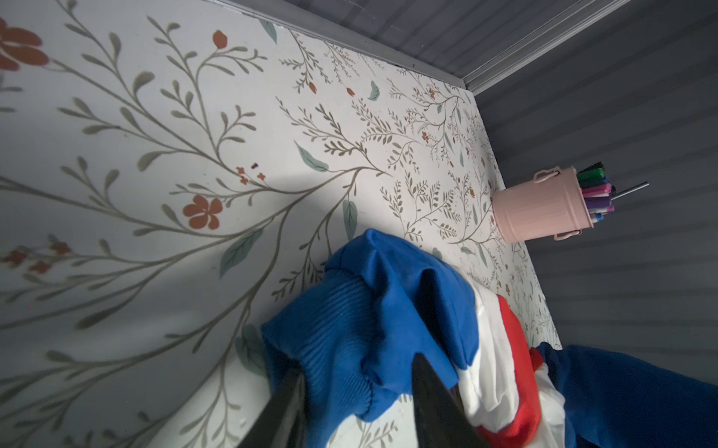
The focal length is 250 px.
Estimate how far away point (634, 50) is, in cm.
43.1
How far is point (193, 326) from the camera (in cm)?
10.0
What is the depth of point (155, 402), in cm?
8.7
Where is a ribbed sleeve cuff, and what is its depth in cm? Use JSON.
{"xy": [337, 341], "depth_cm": 10.2}
